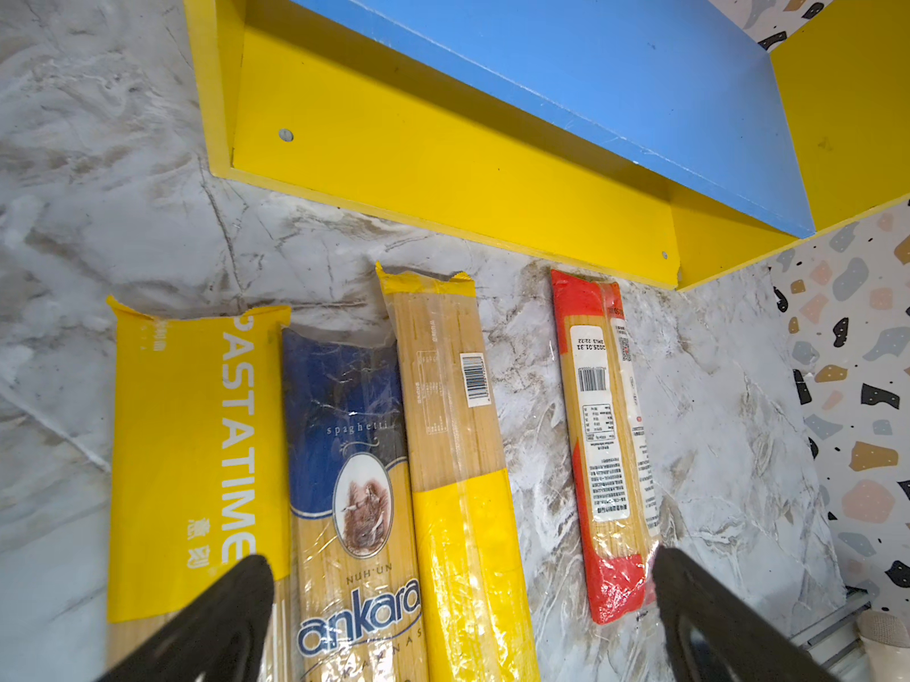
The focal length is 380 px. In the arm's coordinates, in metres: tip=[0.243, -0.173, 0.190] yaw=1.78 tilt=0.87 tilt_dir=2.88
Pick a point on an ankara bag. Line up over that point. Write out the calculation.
Ankara bag: pixel (352, 472)
Where the gripper would land: (338, 524)
Error right in the picture ~ 0.006 m
Error up in the picture ~ 0.026 m
Picture right, in the arm's axes = (cos(yaw), sin(yaw)) = (cos(1.78), sin(1.78)) = (-0.208, 0.978)
Picture up, in the arm's axes = (-sin(yaw), cos(yaw)) = (-0.978, -0.208)
Move = error right * picture right + error up * picture up = 0.006 * (-0.208, 0.978) + 0.026 * (-0.978, -0.208) = (-0.027, 0.000) m
New position = tip + move = (0.243, -0.173) + (-0.027, 0.000) = (0.216, -0.173) m
Length of the move = sqrt((-0.027)**2 + 0.000**2) = 0.027 m
Lined up before moving (within 0.02 m)? 0.027 >= 0.02, so no
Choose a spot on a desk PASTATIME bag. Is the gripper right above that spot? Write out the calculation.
Desk PASTATIME bag: pixel (192, 460)
Where the gripper would land: (338, 524)
Error right in the picture ~ -0.075 m
Error up in the picture ~ 0.032 m
Picture right, in the arm's axes = (cos(yaw), sin(yaw)) = (cos(1.78), sin(1.78)) = (-0.208, 0.978)
Picture up, in the arm's axes = (-sin(yaw), cos(yaw)) = (-0.978, -0.208)
Move = error right * picture right + error up * picture up = -0.075 * (-0.208, 0.978) + 0.032 * (-0.978, -0.208) = (-0.016, -0.080) m
New position = tip + move = (0.243, -0.173) + (-0.016, -0.080) = (0.227, -0.253) m
Length of the move = sqrt((-0.016)**2 + (-0.080)**2) = 0.082 m
Lined up (within 0.02 m)? 0.082 >= 0.02, so no
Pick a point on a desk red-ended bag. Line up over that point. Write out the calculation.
Desk red-ended bag: pixel (606, 443)
Where the gripper would land: (338, 524)
Error right in the picture ~ 0.226 m
Error up in the picture ~ 0.050 m
Picture right, in the arm's axes = (cos(yaw), sin(yaw)) = (cos(1.78), sin(1.78)) = (-0.208, 0.978)
Picture up, in the arm's axes = (-sin(yaw), cos(yaw)) = (-0.978, -0.208)
Move = error right * picture right + error up * picture up = 0.226 * (-0.208, 0.978) + 0.050 * (-0.978, -0.208) = (-0.096, 0.211) m
New position = tip + move = (0.243, -0.173) + (-0.096, 0.211) = (0.147, 0.038) m
Length of the move = sqrt((-0.096)**2 + 0.211**2) = 0.232 m
Lined up before moving (within 0.02 m)? 0.232 >= 0.02, so no
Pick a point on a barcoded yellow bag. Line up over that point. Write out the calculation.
Barcoded yellow bag: pixel (453, 443)
Where the gripper would land: (338, 524)
Error right in the picture ~ 0.074 m
Error up in the picture ~ 0.045 m
Picture right, in the arm's axes = (cos(yaw), sin(yaw)) = (cos(1.78), sin(1.78)) = (-0.208, 0.978)
Picture up, in the arm's axes = (-sin(yaw), cos(yaw)) = (-0.978, -0.208)
Move = error right * picture right + error up * picture up = 0.074 * (-0.208, 0.978) + 0.045 * (-0.978, -0.208) = (-0.059, 0.063) m
New position = tip + move = (0.243, -0.173) + (-0.059, 0.063) = (0.184, -0.110) m
Length of the move = sqrt((-0.059)**2 + 0.063**2) = 0.086 m
Lined up before moving (within 0.02 m)? 0.086 >= 0.02, so no
